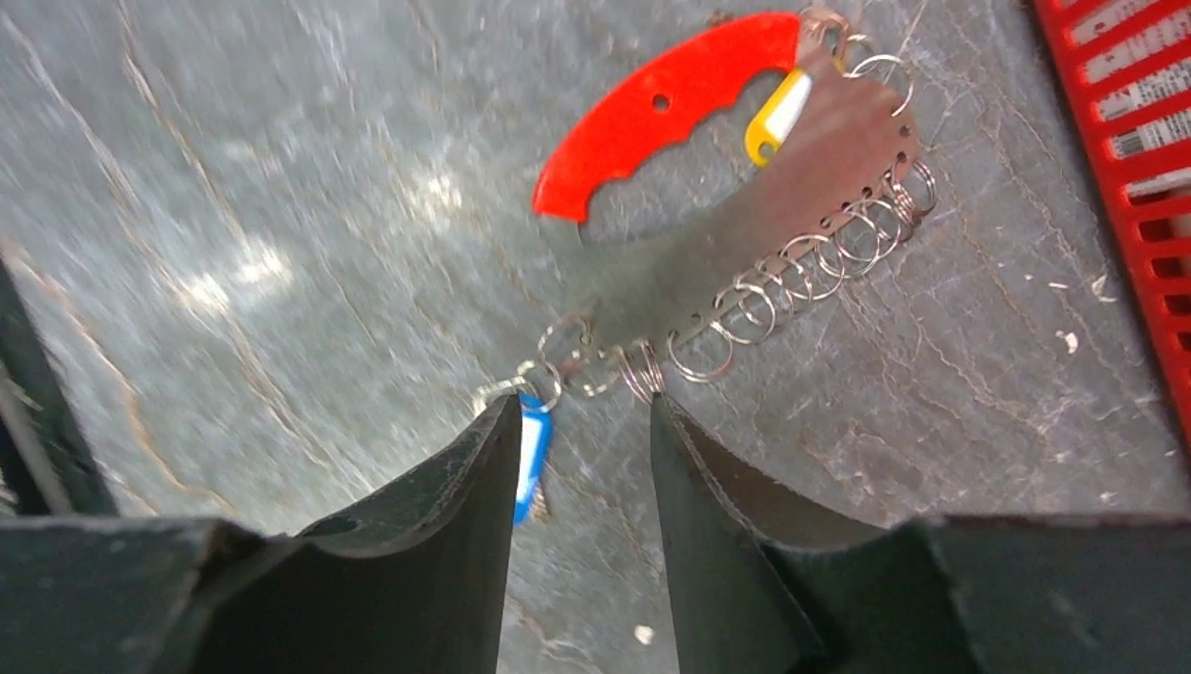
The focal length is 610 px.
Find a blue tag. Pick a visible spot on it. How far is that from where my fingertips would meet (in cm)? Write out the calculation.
Where the fingertips would meet: pixel (584, 410), depth ≈ 14.9 cm
Blue tag: pixel (535, 420), depth ≈ 21.7 cm
Forward = object depth - fingertip depth = 21.7 - 14.9 = 6.8 cm
Right of the fingertips ≈ -1.8 cm
Down from the fingertips ≈ 1.2 cm
Distance = sqrt(forward^2 + right^2 + down^2) = sqrt(6.8^2 + (-1.8)^2 + 1.2^2) = 7.1 cm
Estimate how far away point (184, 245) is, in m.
0.207
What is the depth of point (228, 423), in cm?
21.0
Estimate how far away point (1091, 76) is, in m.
0.213
